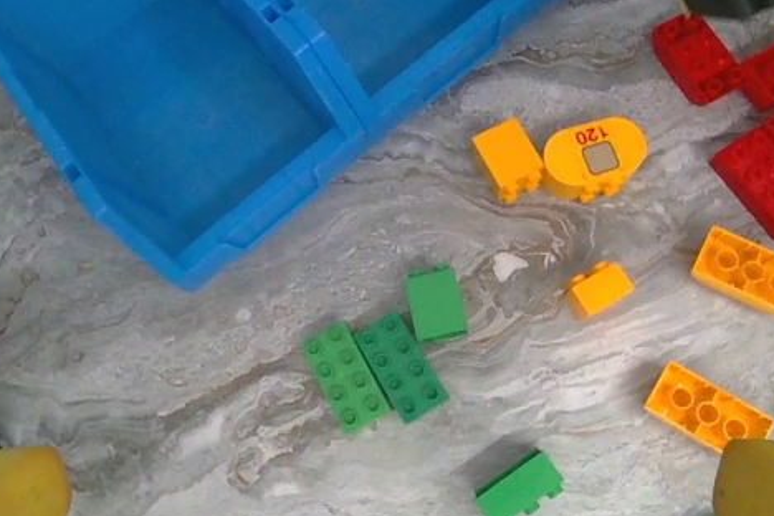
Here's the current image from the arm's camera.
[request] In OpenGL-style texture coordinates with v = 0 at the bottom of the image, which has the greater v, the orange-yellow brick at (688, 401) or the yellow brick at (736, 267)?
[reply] the yellow brick
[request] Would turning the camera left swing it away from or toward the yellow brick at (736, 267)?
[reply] away from
